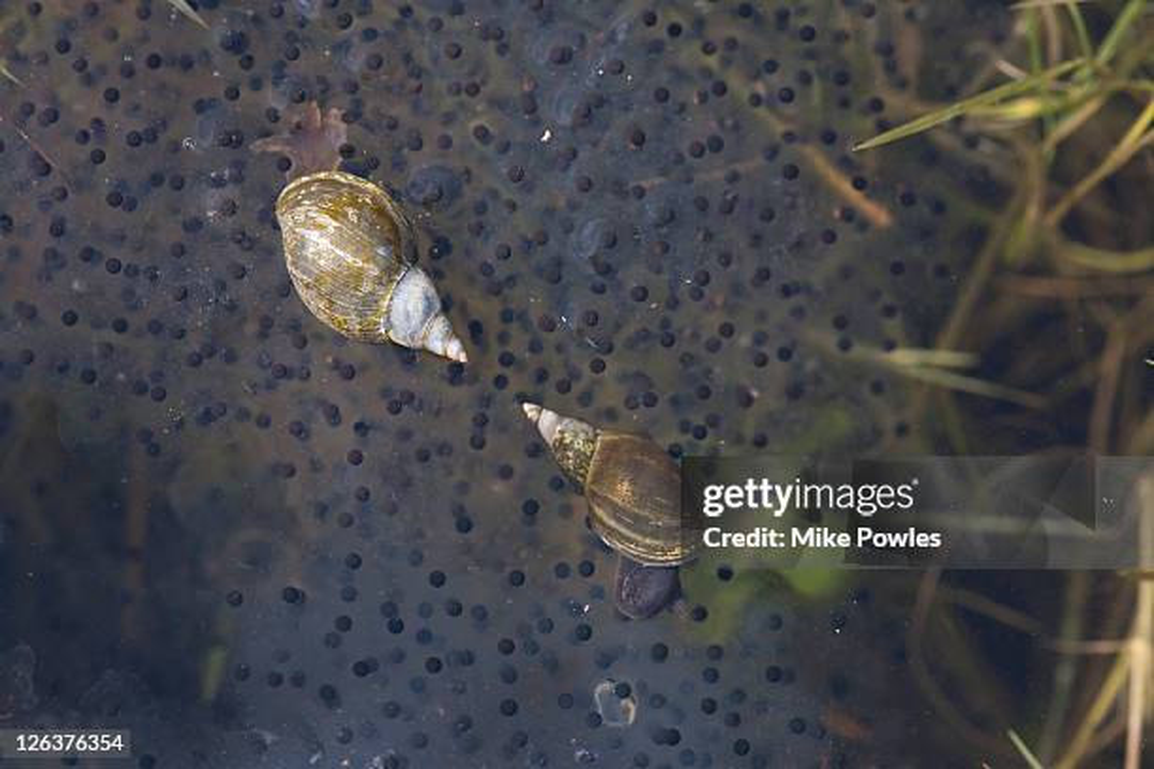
Q: Check whether the distance from the camera to the striped snail shell @ (353, 245) exceeds 50 cm.
A: Nope.
Q: Estimate how far from the lens the green grass blade @ (970, 104) is.
A: About 30.7 cm.
Q: Point (223, 132) is how far from the camera?
A: About 31.0 cm.
Q: I want to know how far point (127, 581) is from the camera.
A: About 30.8 cm.
Q: How far is point (332, 636) from me, looking through this camera?
A: About 30.7 cm.
